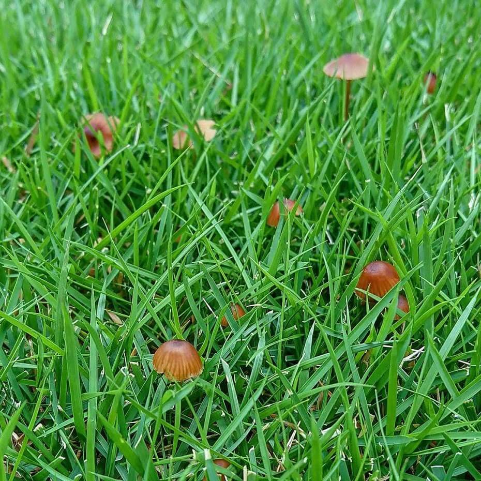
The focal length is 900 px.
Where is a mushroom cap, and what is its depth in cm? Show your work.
Pixel: (177, 360)
Endpoints: (153, 354), (203, 367)
Apparent size = √((203 - 153)² + (367 - 354)²) = 52 px
Actual size ≈ 1.6 cm
Distance = focal length · actual size / apparent size = 900 · 1.6 / 52 = 27.7 cm
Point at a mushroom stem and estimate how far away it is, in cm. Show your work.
Pixel: (347, 100)
Endpoints: (345, 121), (348, 80)
Apparent size = √((348 - 345)² + (121 - 80)²) = 41 px
Actual size ≈ 1.8 cm
Distance = focal length · actual size / apparent size = 900 · 1.8 / 41 = 39.5 cm
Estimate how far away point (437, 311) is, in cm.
30.5
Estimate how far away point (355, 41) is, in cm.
45.2
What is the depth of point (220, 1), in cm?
51.5
